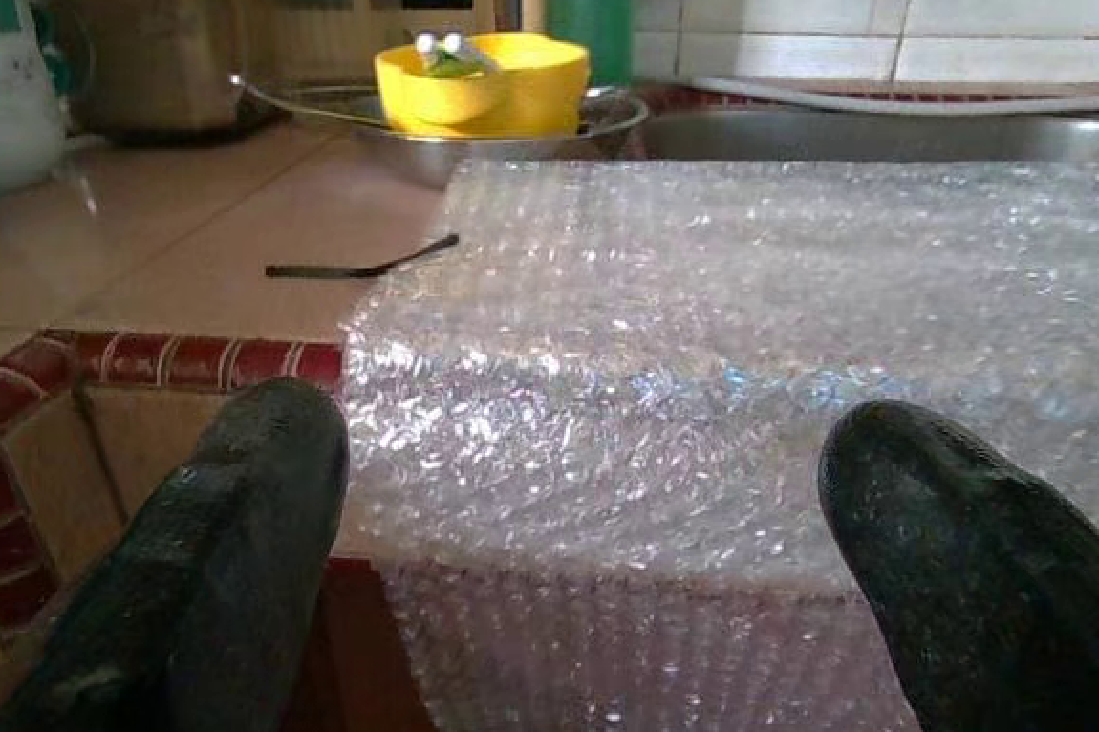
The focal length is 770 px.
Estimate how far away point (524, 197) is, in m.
0.318
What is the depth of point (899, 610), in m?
0.085
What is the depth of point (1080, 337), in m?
0.207
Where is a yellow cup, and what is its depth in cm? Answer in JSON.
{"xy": [530, 100], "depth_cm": 36.2}
